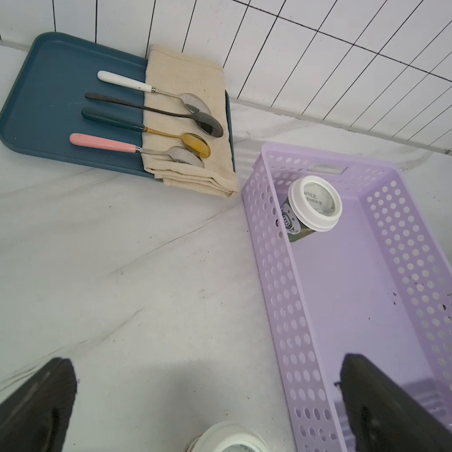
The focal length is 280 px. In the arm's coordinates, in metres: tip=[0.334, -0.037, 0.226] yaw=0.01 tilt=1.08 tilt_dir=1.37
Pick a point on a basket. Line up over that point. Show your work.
Basket: pixel (361, 288)
Where the gripper would land: (118, 388)
Error right in the image ~ 0.330 m
Error up in the image ~ 0.119 m
Image right, in the arm's axes = (cos(yaw), sin(yaw)) = (cos(0.01), sin(0.01)) = (1.000, 0.010)
Image up, in the arm's axes = (-sin(yaw), cos(yaw)) = (-0.010, 1.000)
Move = error right * image right + error up * image up = 0.330 * (1.000, 0.010) + 0.119 * (-0.010, 1.000) = (0.329, 0.122) m
Target = tip + move = (0.334, -0.037) + (0.329, 0.122) = (0.663, 0.085) m
Distance to move = sqrt(0.329**2 + 0.122**2) = 0.351 m
Lined up before moving (within 0.02 m)? 0.351 >= 0.02, so no
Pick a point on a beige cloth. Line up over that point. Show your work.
Beige cloth: pixel (178, 73)
Where the gripper would land: (118, 388)
Error right in the image ~ 0.034 m
Error up in the image ~ 0.414 m
Image right, in the arm's axes = (cos(yaw), sin(yaw)) = (cos(0.01), sin(0.01)) = (1.000, 0.010)
Image up, in the arm's axes = (-sin(yaw), cos(yaw)) = (-0.010, 1.000)
Move = error right * image right + error up * image up = 0.034 * (1.000, 0.010) + 0.414 * (-0.010, 1.000) = (0.030, 0.414) m
Target = tip + move = (0.334, -0.037) + (0.030, 0.414) = (0.364, 0.377) m
Distance to move = sqrt(0.030**2 + 0.414**2) = 0.415 m
Lined up before moving (within 0.02 m)? 0.415 >= 0.02, so no
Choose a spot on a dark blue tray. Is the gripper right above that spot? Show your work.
Dark blue tray: pixel (40, 115)
Where the gripper would land: (118, 388)
Error right in the image ~ -0.141 m
Error up in the image ~ 0.285 m
Image right, in the arm's axes = (cos(yaw), sin(yaw)) = (cos(0.01), sin(0.01)) = (1.000, 0.010)
Image up, in the arm's axes = (-sin(yaw), cos(yaw)) = (-0.010, 1.000)
Move = error right * image right + error up * image up = -0.141 * (1.000, 0.010) + 0.285 * (-0.010, 1.000) = (-0.144, 0.284) m
Target = tip + move = (0.334, -0.037) + (-0.144, 0.284) = (0.190, 0.247) m
Distance to move = sqrt((-0.144)**2 + 0.284**2) = 0.318 m
Lined up (within 0.02 m)? 0.318 >= 0.02, so no
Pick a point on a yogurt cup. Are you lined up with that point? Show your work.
Yogurt cup: pixel (313, 203)
Where the gripper would land: (118, 388)
Error right in the image ~ 0.214 m
Error up in the image ~ 0.193 m
Image right, in the arm's axes = (cos(yaw), sin(yaw)) = (cos(0.01), sin(0.01)) = (1.000, 0.010)
Image up, in the arm's axes = (-sin(yaw), cos(yaw)) = (-0.010, 1.000)
Move = error right * image right + error up * image up = 0.214 * (1.000, 0.010) + 0.193 * (-0.010, 1.000) = (0.212, 0.195) m
Target = tip + move = (0.334, -0.037) + (0.212, 0.195) = (0.546, 0.158) m
Distance to move = sqrt(0.212**2 + 0.195**2) = 0.288 m
Lined up (within 0.02 m)? 0.288 >= 0.02, so no
